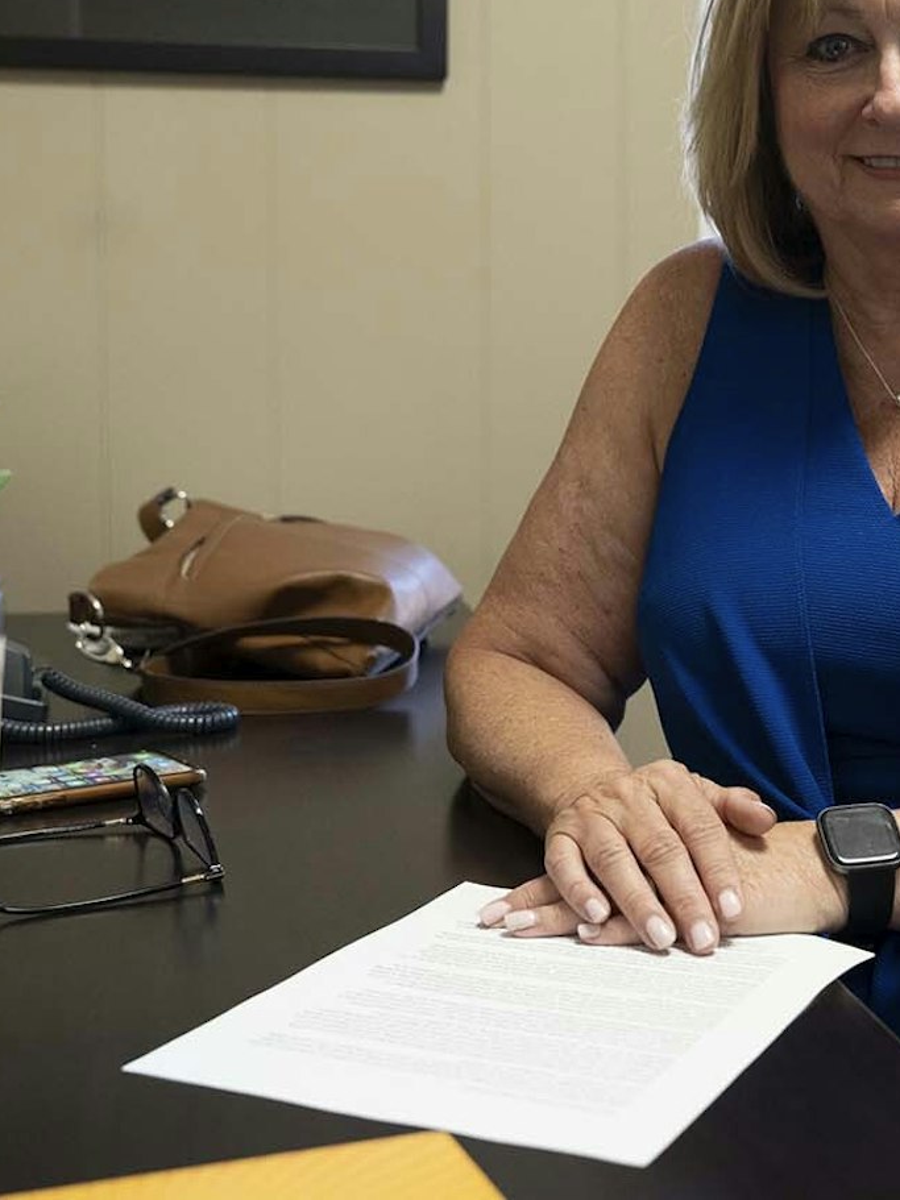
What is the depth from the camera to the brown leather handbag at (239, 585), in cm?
171.2
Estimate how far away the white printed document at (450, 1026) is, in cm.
76.4
